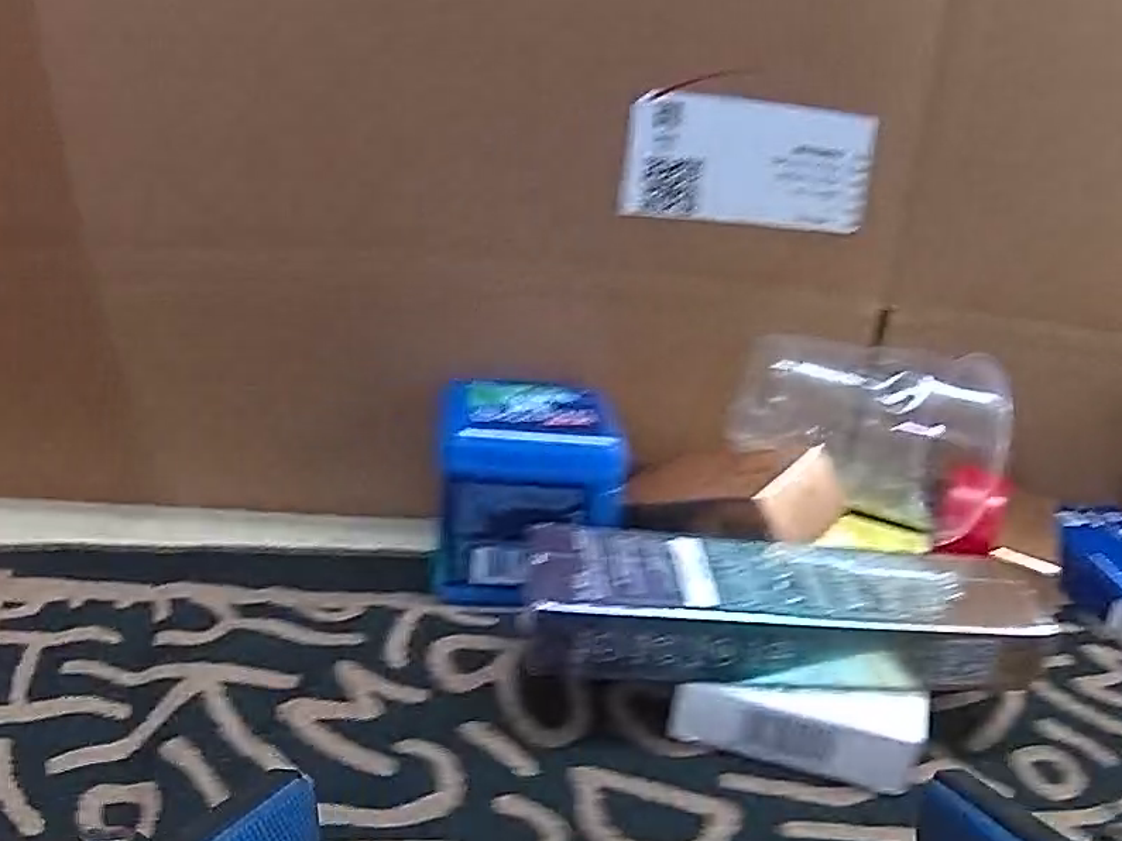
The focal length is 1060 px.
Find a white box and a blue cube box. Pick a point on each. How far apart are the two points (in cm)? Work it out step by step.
White box: at (800, 733), depth ≈ 26.4 cm
Blue cube box: at (528, 476), depth ≈ 29.8 cm
Gap across the image ≈ 9.9 cm
Depth gap = 29.8 − 26.4 = 3.4 cm
Distance = √(gap across the image² + depth gap²) = √(9.9² + 3.4²) = 10.5 cm
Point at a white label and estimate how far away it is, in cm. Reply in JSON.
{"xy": [751, 161], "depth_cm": 31.4}
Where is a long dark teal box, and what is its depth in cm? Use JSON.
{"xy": [793, 624], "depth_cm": 26.0}
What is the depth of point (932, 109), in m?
0.313
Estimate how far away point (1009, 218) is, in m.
0.338
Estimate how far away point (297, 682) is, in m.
0.267
